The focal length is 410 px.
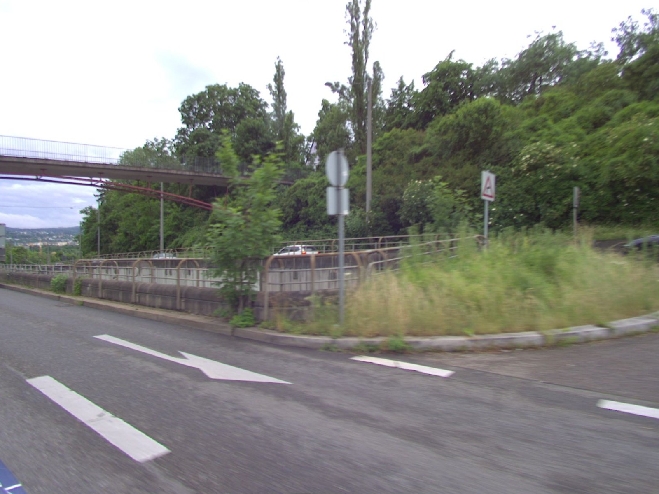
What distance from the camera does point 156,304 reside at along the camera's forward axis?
33.9 feet

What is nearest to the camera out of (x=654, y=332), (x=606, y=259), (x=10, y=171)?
(x=654, y=332)

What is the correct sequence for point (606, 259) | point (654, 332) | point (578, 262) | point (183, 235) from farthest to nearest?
point (183, 235) > point (606, 259) > point (578, 262) > point (654, 332)

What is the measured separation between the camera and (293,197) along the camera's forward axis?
109ft

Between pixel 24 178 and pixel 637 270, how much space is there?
3322cm

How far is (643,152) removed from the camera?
1889cm

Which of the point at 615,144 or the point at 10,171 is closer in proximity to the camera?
the point at 615,144

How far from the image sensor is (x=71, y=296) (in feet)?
44.1

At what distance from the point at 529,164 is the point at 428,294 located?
17995 mm

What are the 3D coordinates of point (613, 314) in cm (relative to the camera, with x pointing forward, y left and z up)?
(664, -439, -101)

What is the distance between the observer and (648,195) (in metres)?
19.2

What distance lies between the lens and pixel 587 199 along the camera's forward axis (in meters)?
20.5

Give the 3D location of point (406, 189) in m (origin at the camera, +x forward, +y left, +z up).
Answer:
(25.67, -4.70, 3.46)

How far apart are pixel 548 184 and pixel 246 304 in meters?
19.0

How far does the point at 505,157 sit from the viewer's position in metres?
24.0

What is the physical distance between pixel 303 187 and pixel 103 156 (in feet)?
48.3

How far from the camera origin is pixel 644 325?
20.6ft

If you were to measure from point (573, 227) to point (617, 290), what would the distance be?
15466 mm

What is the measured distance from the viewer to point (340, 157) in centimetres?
690

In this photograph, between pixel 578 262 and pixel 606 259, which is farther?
pixel 606 259

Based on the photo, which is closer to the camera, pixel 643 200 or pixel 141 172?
pixel 643 200

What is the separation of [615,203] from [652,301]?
15648 mm

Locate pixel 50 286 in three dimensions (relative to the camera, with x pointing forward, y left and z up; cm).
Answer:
(1641, 1159, -159)
